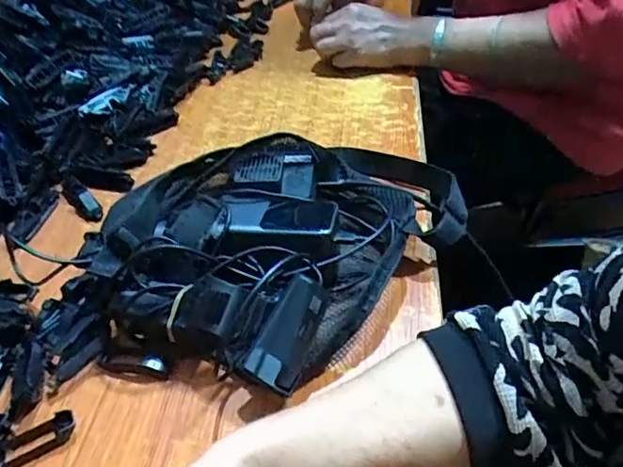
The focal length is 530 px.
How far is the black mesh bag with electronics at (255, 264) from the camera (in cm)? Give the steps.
Edges: (100, 232), (465, 232)
Physical size ≈ 28.4 cm
Size in the image = 465 − 100 = 365 px
Distance = focal length × physical size / size in the image = 530 × 28.4 / 365 = 41.2 cm
